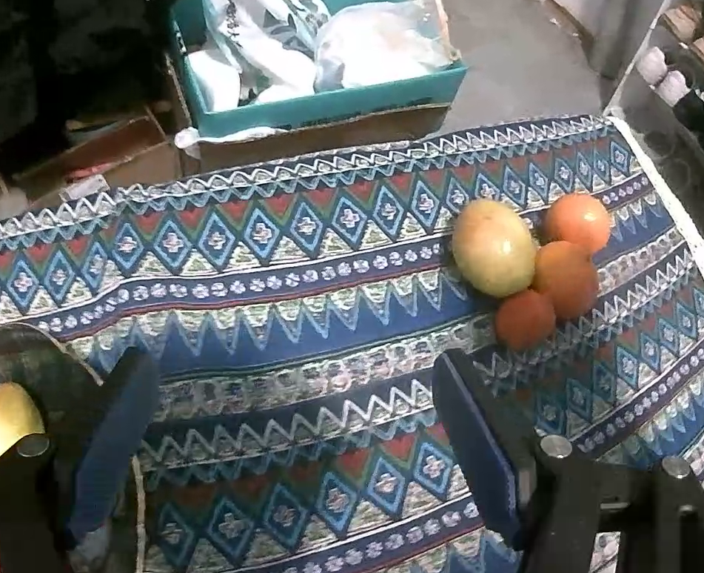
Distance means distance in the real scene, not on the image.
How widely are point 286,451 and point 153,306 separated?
0.134m

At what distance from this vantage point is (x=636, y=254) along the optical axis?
0.426 metres

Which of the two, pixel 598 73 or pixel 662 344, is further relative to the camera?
pixel 598 73

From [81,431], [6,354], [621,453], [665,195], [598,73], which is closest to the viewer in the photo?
[81,431]

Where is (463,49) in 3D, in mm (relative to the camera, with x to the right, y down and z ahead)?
(355, -691, 1198)

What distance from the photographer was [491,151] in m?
0.431

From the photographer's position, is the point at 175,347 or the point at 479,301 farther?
the point at 479,301

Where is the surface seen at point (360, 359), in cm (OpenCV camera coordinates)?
(0.7, 5.3, 33.3)

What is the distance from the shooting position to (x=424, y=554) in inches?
10.51

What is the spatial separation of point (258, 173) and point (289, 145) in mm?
163

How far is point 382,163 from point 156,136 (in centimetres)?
45.1

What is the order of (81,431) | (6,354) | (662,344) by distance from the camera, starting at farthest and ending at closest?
(662,344)
(6,354)
(81,431)

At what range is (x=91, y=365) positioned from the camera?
0.286 metres

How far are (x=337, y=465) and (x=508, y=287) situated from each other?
182 mm

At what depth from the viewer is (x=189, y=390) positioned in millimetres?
278

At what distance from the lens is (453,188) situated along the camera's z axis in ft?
1.331

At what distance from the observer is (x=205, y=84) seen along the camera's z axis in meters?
0.506

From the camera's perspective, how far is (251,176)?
1.198ft

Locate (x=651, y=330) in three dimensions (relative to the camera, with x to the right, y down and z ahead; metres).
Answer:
(0.305, 0.053, 0.388)

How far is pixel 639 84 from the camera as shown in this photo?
3.324 ft

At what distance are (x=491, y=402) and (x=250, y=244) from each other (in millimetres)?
277

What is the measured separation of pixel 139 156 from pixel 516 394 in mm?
617

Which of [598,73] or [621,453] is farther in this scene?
[598,73]
